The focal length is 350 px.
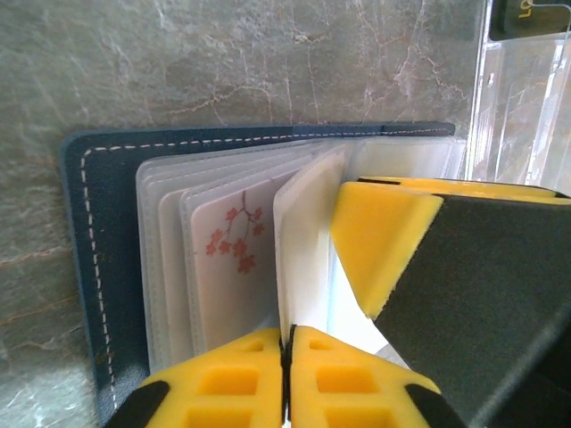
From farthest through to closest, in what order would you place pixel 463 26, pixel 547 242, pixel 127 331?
pixel 463 26 → pixel 127 331 → pixel 547 242

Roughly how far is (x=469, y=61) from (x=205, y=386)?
0.172 meters

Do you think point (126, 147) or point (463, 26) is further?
point (463, 26)

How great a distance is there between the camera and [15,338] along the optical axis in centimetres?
7.3

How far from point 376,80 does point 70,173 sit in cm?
9.9

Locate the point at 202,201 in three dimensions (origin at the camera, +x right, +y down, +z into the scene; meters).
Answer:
(-0.019, -0.003, 0.084)

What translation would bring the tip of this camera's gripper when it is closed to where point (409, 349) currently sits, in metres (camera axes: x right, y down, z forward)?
(0.029, -0.003, -0.011)

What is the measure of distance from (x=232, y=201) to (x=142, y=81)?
0.034 meters

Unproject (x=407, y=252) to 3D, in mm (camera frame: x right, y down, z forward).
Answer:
(29, 9, 81)

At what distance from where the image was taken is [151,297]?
8.6cm

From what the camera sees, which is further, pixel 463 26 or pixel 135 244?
pixel 463 26

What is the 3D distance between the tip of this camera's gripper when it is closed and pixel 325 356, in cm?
2.2

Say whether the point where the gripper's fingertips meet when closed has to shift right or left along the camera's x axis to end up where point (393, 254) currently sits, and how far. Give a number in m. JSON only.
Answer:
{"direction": "right", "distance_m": 0.025}

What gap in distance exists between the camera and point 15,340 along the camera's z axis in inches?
2.89

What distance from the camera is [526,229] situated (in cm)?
6.8

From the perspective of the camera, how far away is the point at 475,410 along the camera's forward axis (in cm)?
7.4

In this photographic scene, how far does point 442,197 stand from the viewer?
77mm

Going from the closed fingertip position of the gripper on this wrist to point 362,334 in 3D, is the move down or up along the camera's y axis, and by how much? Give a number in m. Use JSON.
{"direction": "down", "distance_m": 0.022}

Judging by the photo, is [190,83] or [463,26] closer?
[190,83]

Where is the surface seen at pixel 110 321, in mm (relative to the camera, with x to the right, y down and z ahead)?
(-41, 26, 83)

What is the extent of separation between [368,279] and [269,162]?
1.62 inches

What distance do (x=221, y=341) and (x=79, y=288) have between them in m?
0.041

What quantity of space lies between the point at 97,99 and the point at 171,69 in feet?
0.055

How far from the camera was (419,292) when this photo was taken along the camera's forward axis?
80mm

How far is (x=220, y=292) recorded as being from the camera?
0.094m

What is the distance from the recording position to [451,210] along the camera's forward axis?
0.247 ft

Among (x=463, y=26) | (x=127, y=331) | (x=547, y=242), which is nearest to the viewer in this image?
(x=547, y=242)
